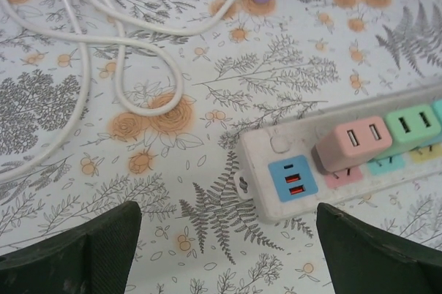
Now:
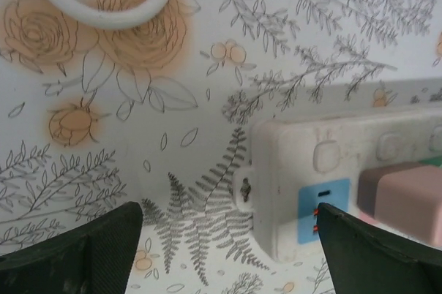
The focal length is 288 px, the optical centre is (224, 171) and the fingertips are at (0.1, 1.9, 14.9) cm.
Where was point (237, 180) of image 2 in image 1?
[236, 179]
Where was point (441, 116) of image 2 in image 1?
[358, 109]
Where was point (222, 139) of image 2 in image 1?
[222, 158]
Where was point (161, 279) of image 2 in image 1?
[198, 258]
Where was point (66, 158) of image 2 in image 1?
[137, 180]
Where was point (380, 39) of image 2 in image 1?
[306, 90]
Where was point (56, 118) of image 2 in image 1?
[132, 161]
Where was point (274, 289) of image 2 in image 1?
[295, 270]
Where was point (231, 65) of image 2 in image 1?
[218, 120]
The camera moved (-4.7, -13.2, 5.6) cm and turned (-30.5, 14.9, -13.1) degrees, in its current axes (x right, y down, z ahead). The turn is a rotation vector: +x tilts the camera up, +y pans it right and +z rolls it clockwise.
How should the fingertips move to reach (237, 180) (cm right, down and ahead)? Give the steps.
In image 1: (236, 179)
Lens distortion: small
With the camera's turn undone = (236, 179) rotated by (30.5, -14.9, 13.1) degrees = (173, 4)
Parallax in y = 4 - 180 = -176 px
Pixels from centre = 4 - 171 = -167 px
Depth = (focal length · move down - pixels from centre · move ahead) / parallax = (288 · (-13.2) - (-167) · 5.6) / (-176) = (-3801.6 - (-935.2)) / (-176) = -2866.4 / (-176) = 16.3 cm
Right of the camera = (x - centre x) · depth / focal length = (237 - 224) · 16.3 / 288 = 0.7 cm
Down from the camera = (y - centre y) · depth / focal length = (180 - 171) · 16.3 / 288 = 0.5 cm
Offset = (right, down, depth) - fingertips = (0.7, 0.5, 16.3) - (0.1, 1.9, 14.9) = (0.6, -1.4, 1.4) cm
Between the fingers? no
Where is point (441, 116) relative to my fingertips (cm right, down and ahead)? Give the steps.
In image 1: (358, 109)
Lens distortion: small
With the camera's turn undone = (358, 109) rotated by (30.5, -14.9, 13.1) degrees = (328, -40)
Parallax in y = -40 - 116 = -156 px
Pixels from centre = -40 - 171 = -211 px
Depth = (focal length · move down - pixels from centre · move ahead) / parallax = (288 · (-13.2) - (-211) · 5.6) / (-156) = (-3801.6 - (-1181.6)) / (-156) = -2620 / (-156) = 16.8 cm
Right of the camera ≈ 12.9 cm
Down from the camera ≈ -3.3 cm
Offset = (right, down, depth) - fingertips = (12.9, -3.3, 16.8) - (0.1, 1.9, 14.9) = (12.8, -5.2, 1.9) cm
Between the fingers? no
